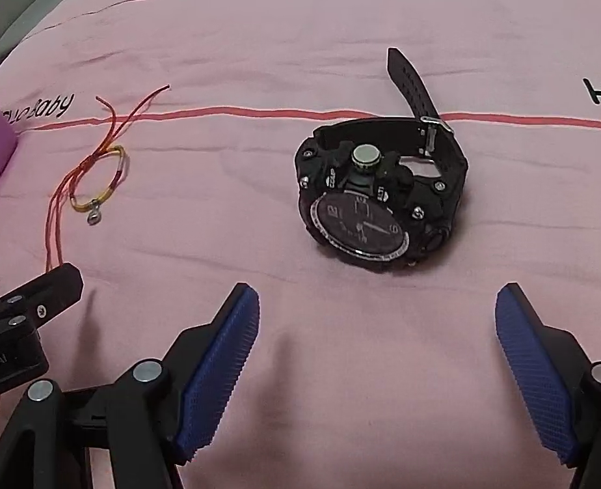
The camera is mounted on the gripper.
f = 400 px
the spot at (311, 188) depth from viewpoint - 0.141 meters
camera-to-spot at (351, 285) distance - 0.153 meters
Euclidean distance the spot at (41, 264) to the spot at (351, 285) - 0.189 meters
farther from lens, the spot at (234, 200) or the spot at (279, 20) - the spot at (279, 20)
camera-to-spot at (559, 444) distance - 0.060 meters
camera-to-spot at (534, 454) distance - 0.100 meters
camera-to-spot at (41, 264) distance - 0.210 meters
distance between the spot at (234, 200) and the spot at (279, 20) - 0.174 meters
